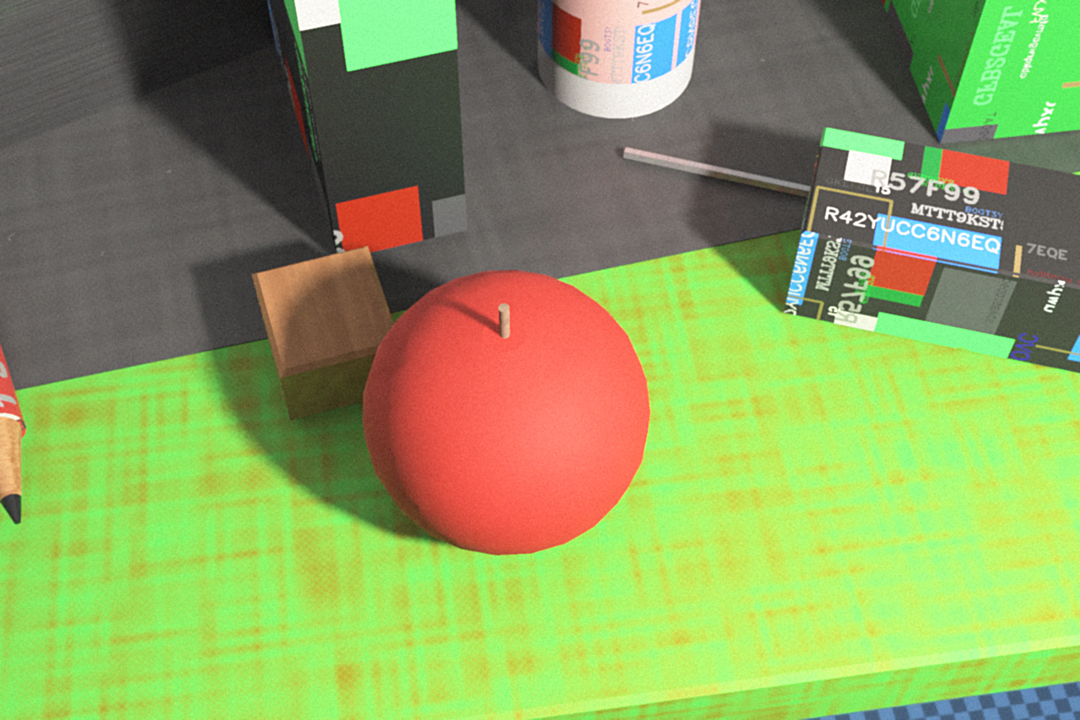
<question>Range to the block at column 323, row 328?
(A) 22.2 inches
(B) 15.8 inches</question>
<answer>(B)</answer>
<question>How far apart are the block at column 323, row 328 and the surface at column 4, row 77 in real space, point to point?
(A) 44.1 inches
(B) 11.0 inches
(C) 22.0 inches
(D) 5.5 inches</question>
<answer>(D)</answer>
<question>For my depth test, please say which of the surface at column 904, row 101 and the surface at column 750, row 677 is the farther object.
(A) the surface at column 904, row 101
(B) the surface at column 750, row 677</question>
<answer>(A)</answer>
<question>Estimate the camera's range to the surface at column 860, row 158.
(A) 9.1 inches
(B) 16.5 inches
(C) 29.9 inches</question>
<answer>(B)</answer>
